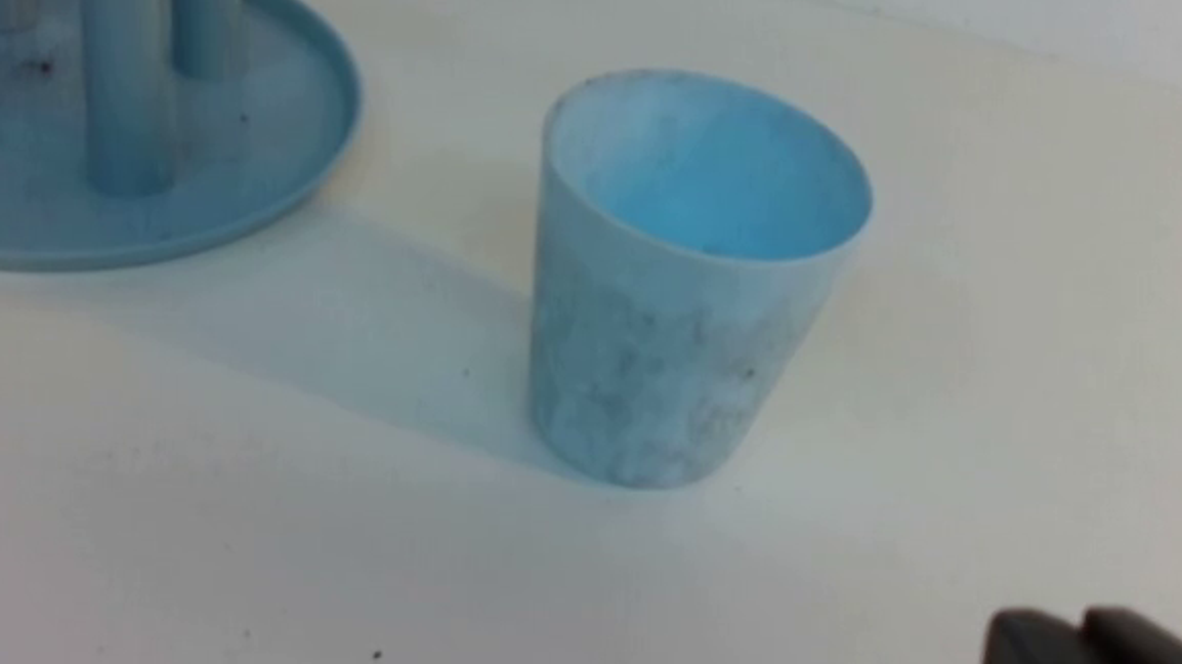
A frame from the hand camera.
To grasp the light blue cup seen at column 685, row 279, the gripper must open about 6.9 centimetres.
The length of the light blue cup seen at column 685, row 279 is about 10.5 centimetres.
